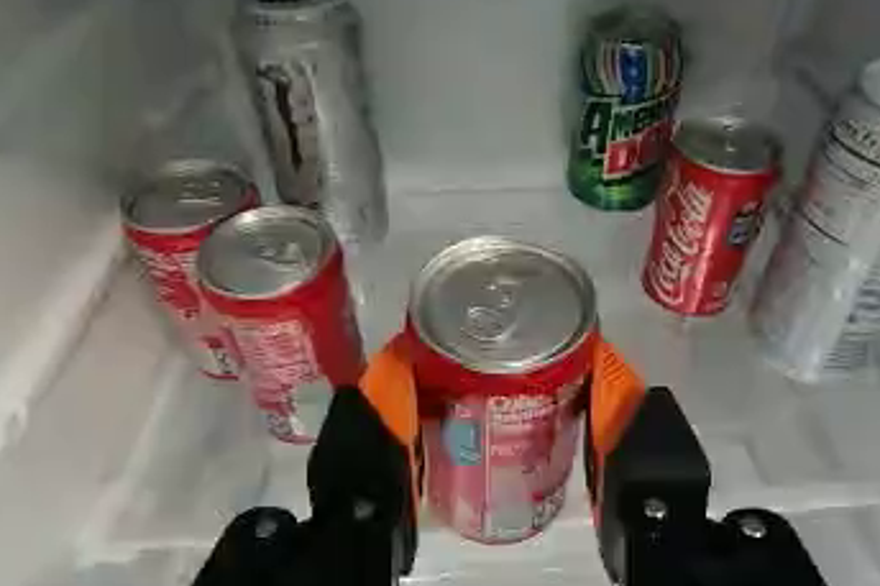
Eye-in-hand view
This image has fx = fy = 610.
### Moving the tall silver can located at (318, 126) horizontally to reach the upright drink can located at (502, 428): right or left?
Right.

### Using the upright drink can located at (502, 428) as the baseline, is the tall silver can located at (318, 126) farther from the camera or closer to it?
Farther.

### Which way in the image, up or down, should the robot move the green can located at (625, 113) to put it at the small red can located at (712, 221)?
Down.

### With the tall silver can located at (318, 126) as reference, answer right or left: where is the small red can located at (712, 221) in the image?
Right.

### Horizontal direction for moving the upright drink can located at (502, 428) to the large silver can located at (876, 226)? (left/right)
Right.

